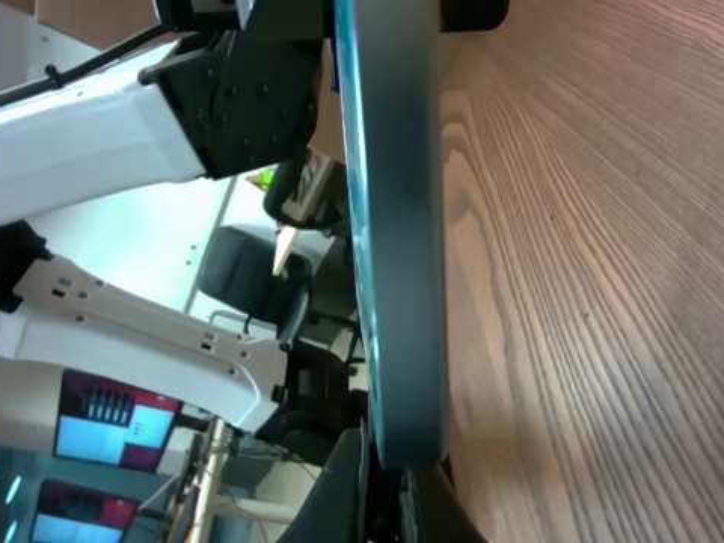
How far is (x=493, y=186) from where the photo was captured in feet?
1.674

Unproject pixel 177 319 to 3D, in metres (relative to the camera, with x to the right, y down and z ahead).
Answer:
(-0.139, 0.036, 0.376)

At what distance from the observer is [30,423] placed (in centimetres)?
330.2

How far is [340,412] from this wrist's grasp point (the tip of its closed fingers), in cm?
32.0

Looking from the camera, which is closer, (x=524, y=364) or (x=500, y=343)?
(x=524, y=364)

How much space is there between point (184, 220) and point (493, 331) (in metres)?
2.485

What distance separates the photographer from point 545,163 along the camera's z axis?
437mm

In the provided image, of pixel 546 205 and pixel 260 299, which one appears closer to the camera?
pixel 546 205

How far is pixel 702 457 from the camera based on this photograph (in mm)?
234

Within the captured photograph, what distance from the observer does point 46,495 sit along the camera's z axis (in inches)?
67.88

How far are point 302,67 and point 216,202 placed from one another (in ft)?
8.375

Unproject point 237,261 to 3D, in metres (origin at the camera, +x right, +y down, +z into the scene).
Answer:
(-0.626, -0.050, 2.506)

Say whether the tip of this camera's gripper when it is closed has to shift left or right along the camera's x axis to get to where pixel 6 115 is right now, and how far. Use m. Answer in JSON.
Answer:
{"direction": "left", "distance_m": 0.173}

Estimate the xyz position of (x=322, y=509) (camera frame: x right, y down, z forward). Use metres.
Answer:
(-0.005, 0.030, 0.063)

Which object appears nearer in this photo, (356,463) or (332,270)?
(356,463)

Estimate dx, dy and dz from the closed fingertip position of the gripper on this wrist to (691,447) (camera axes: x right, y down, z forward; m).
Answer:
(0.164, 0.055, 0.146)

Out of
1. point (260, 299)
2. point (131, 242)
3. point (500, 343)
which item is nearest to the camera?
point (500, 343)

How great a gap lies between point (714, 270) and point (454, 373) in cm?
25.4

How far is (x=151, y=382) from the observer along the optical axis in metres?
0.362

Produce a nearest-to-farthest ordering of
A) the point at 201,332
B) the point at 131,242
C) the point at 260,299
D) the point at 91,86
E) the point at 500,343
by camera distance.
the point at 91,86
the point at 201,332
the point at 500,343
the point at 260,299
the point at 131,242

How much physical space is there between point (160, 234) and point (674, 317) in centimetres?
271.5

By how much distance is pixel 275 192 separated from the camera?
62.96 inches

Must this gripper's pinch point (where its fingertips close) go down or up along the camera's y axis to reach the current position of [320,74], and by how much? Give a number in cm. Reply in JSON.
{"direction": "up", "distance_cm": 12.2}

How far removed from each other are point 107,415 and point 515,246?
147.6 cm

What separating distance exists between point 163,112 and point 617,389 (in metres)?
0.294

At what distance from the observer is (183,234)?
8.791 ft

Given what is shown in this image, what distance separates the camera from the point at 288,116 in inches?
8.90
